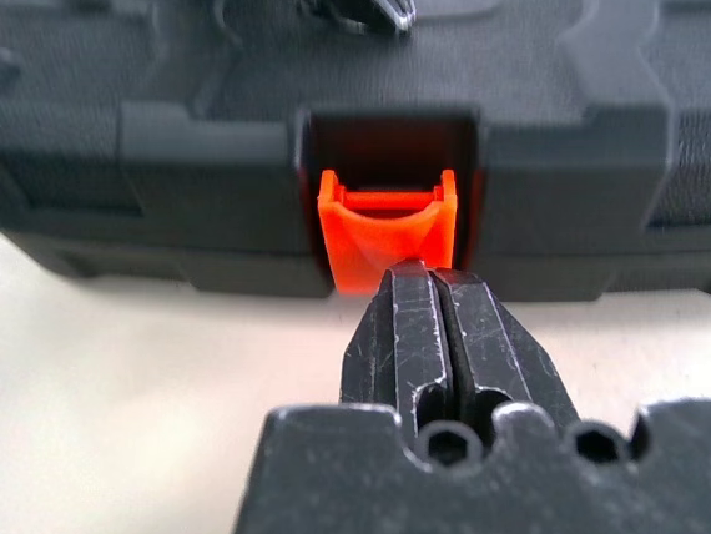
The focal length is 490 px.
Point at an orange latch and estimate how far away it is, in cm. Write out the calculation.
Location: (386, 228)
Opposite edges: (323, 232), (454, 232)
Size in pixels = 454 - 323 = 131 px
Actual size: about 2.7 cm
Distance = focal length * actual size / size in pixels = 490 * 2.7 / 131 = 10.1 cm
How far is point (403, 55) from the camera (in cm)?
10.8
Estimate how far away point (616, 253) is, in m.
0.11
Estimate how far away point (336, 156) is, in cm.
10.4
